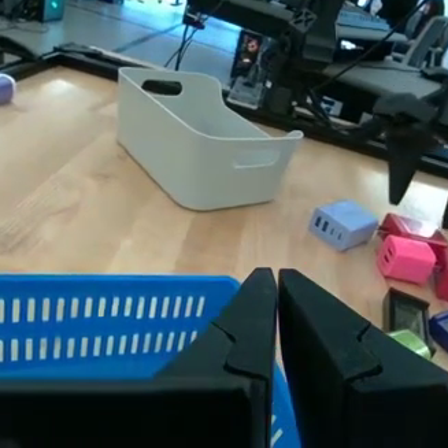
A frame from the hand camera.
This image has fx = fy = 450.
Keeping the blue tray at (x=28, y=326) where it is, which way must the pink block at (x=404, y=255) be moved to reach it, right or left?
Left
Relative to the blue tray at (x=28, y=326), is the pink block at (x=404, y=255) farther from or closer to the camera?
Farther
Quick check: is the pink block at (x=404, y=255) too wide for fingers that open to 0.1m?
No
